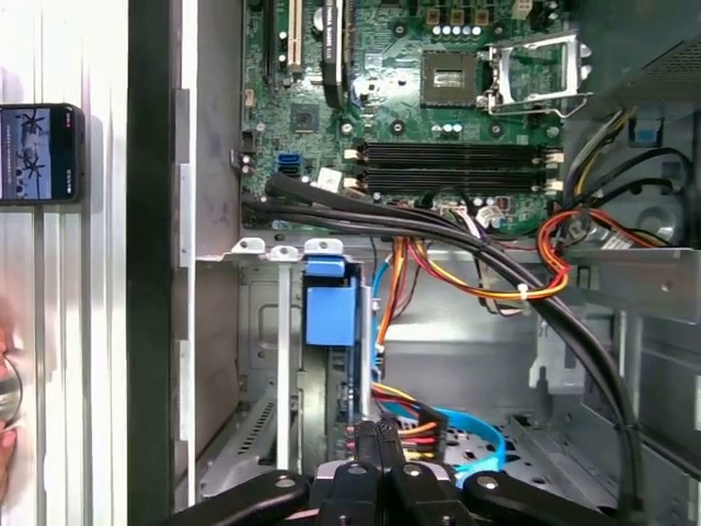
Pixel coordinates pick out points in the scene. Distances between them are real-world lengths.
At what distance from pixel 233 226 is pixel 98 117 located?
15.3 centimetres

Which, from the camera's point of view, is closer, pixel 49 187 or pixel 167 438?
pixel 167 438

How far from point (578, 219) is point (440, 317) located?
127mm

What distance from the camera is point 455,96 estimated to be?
332mm

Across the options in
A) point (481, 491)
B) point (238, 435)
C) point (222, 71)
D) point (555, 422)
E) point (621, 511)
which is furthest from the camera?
point (555, 422)

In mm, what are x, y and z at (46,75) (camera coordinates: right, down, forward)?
(-250, -158, 352)

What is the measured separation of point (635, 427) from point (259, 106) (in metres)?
0.322

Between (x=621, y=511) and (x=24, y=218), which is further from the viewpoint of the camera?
(x=24, y=218)

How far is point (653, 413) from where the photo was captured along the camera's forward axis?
0.227 m

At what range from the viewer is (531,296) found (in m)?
0.250

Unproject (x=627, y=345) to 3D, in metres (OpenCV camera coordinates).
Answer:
(0.158, 0.045, 0.245)

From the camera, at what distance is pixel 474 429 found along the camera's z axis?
22.3cm

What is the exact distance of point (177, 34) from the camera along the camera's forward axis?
0.600 feet

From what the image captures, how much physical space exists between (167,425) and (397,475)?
114 mm

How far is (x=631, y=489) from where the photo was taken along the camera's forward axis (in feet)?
0.694

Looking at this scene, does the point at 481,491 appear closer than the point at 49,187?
Yes

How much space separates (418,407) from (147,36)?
0.695 feet

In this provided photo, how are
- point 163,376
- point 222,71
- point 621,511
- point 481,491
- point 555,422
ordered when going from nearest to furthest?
point 481,491, point 163,376, point 621,511, point 222,71, point 555,422

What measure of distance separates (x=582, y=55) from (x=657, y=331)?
0.201 metres

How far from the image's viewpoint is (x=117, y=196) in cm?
35.8

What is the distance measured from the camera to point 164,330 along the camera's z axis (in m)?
0.183

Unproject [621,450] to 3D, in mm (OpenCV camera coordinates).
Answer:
(138, 94, 219)

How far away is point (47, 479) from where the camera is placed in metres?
0.365
